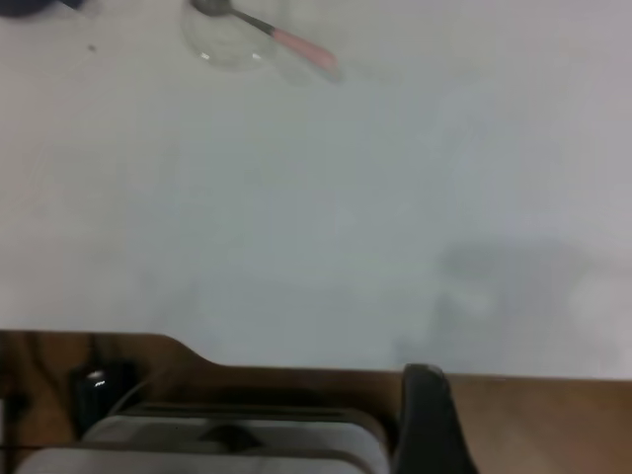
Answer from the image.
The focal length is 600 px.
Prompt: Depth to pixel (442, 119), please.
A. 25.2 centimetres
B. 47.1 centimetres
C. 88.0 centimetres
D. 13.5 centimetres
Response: B

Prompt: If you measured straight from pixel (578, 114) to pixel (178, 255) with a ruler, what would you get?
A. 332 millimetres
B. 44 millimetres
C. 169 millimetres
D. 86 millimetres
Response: A

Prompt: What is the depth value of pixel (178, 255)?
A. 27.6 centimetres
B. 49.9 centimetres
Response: B

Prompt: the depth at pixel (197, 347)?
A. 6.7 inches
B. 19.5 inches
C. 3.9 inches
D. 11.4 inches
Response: B

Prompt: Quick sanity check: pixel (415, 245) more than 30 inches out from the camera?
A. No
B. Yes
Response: A

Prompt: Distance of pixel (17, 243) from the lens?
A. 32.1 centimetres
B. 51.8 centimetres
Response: B

